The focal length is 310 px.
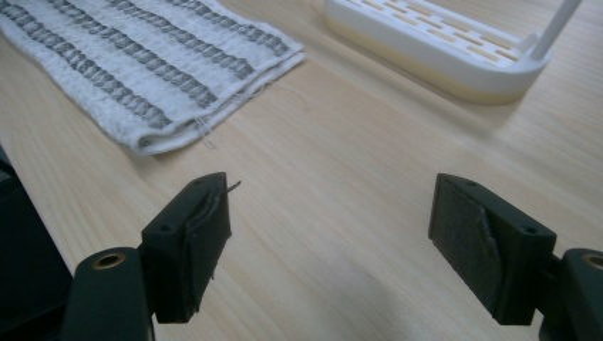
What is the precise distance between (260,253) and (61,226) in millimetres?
105

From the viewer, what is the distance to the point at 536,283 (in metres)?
0.067

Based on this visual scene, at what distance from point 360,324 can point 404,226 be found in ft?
0.167

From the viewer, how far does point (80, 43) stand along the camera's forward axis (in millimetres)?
247

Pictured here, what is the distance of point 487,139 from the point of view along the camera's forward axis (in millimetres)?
182

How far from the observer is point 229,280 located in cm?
14.0

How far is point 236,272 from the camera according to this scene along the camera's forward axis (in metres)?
0.142

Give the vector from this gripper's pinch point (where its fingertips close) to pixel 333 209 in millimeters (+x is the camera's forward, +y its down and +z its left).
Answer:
(46, 14, -8)

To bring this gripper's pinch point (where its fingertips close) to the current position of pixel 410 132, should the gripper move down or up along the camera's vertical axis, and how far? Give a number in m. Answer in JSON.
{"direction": "up", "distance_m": 0.029}

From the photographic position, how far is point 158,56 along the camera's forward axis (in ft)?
0.776

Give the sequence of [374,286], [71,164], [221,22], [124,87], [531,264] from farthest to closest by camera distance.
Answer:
[221,22]
[124,87]
[71,164]
[374,286]
[531,264]

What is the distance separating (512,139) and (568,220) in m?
0.053

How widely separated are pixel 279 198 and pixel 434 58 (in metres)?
0.136

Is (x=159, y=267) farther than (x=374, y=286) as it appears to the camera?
No

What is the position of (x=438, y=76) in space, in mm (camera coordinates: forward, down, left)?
(203, -62, -91)

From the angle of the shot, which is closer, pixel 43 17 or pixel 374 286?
pixel 374 286

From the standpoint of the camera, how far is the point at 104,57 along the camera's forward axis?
236mm

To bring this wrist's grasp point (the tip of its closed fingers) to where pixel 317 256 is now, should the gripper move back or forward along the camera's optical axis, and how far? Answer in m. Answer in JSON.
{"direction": "forward", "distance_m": 0.033}

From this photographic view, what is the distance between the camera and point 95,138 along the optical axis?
19.2 cm

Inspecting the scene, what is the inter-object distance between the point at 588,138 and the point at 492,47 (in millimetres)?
82

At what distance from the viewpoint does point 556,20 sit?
6.56 inches

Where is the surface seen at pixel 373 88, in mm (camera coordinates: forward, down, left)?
(210, -55, -49)

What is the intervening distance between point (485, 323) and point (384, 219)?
59 mm

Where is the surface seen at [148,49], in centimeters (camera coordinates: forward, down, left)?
(24.2, -9.6, 12.0)

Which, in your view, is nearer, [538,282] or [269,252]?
[538,282]

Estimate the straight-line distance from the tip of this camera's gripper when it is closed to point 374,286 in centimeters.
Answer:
5.6

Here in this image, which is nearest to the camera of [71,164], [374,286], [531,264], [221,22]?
[531,264]
